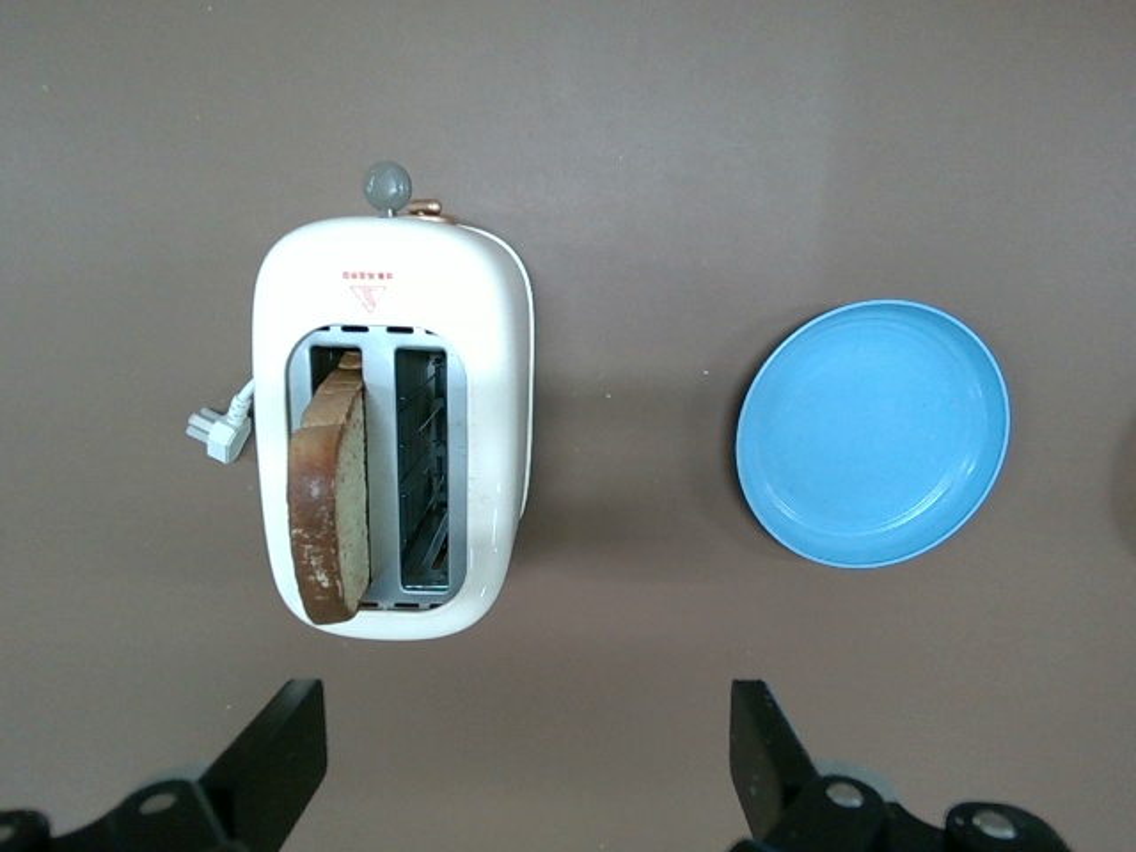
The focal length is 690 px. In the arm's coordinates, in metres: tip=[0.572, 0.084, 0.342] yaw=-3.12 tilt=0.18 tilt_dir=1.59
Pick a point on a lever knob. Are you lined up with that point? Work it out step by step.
Lever knob: pixel (387, 183)
Spot straight below the gripper: (558, 393)
Gap right in the image ~ -0.077 m
Gap up in the image ~ 0.135 m
Image right, in the arm's axes = (cos(yaw), sin(yaw)) = (cos(-3.12), sin(-3.12)) = (-1.000, -0.022)
Image up, in the arm's axes = (-sin(yaw), cos(yaw)) = (0.022, -1.000)
Move = gap right * image right + gap up * image up = -0.077 * (-1.000, -0.022) + 0.135 * (0.022, -1.000) = (0.080, -0.133) m
Goal = tip + move = (0.572, 0.084) + (0.080, -0.133) = (0.652, -0.049) m
Length of the move = sqrt(0.080**2 + (-0.133)**2) = 0.155 m
Lined up (within 0.02 m)? 0.155 >= 0.02, so no
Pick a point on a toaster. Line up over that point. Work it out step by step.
Toaster: pixel (394, 426)
Spot straight below the gripper: (558, 393)
Gap right in the image ~ -0.079 m
Gap up in the image ~ 0.018 m, ignoring height (the point only appears below the landing spot because of the viewpoint)
Image right, in the arm's axes = (cos(yaw), sin(yaw)) = (cos(-3.12), sin(-3.12)) = (-1.000, -0.022)
Image up, in the arm's axes = (-sin(yaw), cos(yaw)) = (0.022, -1.000)
Move = gap right * image right + gap up * image up = -0.079 * (-1.000, -0.022) + 0.018 * (0.022, -1.000) = (0.079, -0.016) m
Goal = tip + move = (0.572, 0.084) + (0.079, -0.016) = (0.651, 0.068) m
Length of the move = sqrt(0.079**2 + (-0.016)**2) = 0.081 m
Lined up to begin with (within 0.02 m)? 0.081 >= 0.02, so no
